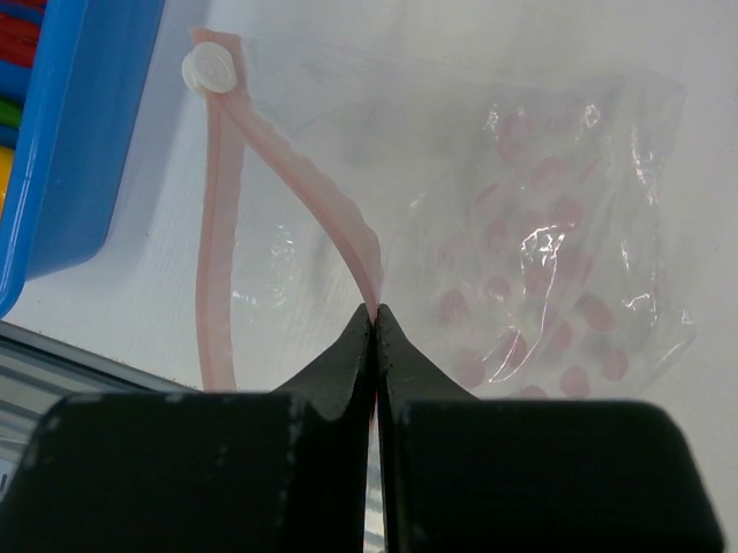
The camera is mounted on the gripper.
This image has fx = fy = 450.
1. Could you check if point 364,154 is closer to the camera than 300 millimetres?
No.
2. In three-dimensional space, how far apart are point 707,66 and point 524,138, in mm?
It's about 166 millimetres.
3. Depth estimate for point 162,116, please. (in mm)
I'd estimate 374 millimetres.
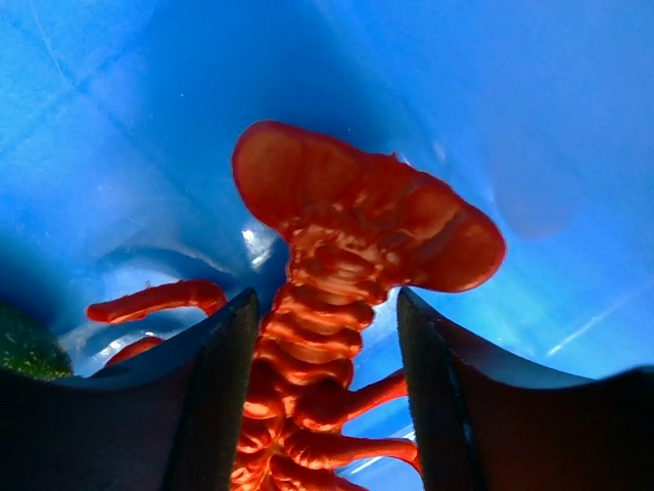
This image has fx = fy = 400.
4. Could you check if point 383,318 is closer to the camera than 100 millimetres?
No.
5. In three-dimensional space, how far apart are point 65,174 and point 167,258, in mm?
It's about 40 millimetres.
6. Depth estimate for point 167,258, please. (in mm)
I'd estimate 139 millimetres.
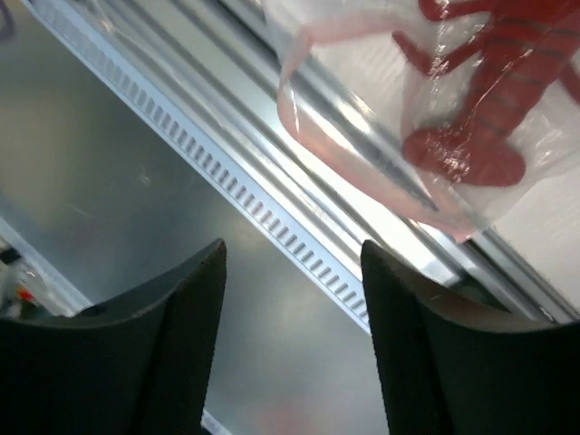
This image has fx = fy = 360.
7. Could you check if point 47,245 is closer to the camera than 810 millimetres?
Yes.
8. In three-dimensional space, how far apart are point 510,159 and point 356,178, in mm?
It's about 116 millimetres.
9. Depth estimate for point 410,402, please. (in mm)
I'd estimate 85 millimetres.
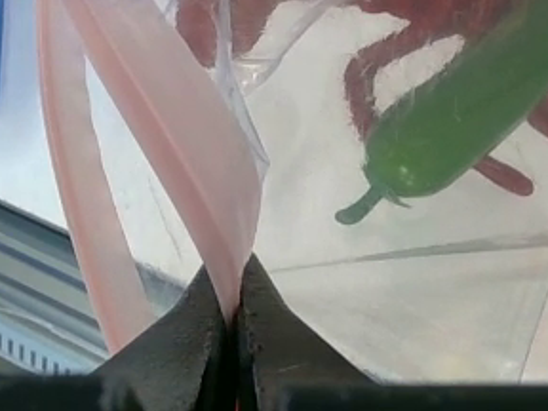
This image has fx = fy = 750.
10. Could you check if point 252,309 is closer to the camera than 200 millimetres?
Yes.
11. In three-dimensional space, how far apart are point 42,343 and point 29,223, in mm?
It's about 106 millimetres.
12. Depth estimate for point 522,193, please. (in mm)
I'd estimate 364 millimetres.
